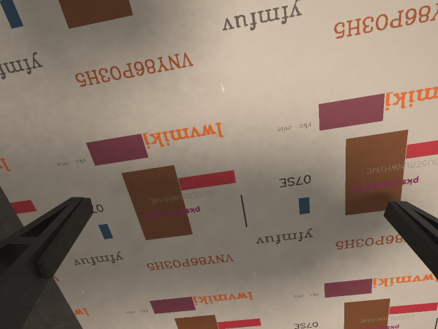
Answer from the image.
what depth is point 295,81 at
It's 0.083 meters away.
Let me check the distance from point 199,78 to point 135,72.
0.019 meters or so.
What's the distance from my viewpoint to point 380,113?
Around 0.086 meters.
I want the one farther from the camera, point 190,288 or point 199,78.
Point 190,288 is further.
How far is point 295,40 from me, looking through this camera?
Point 295,40 sits about 0.078 meters away.
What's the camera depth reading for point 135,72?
Point 135,72 sits about 0.083 meters away.
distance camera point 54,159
It's about 0.097 meters away.
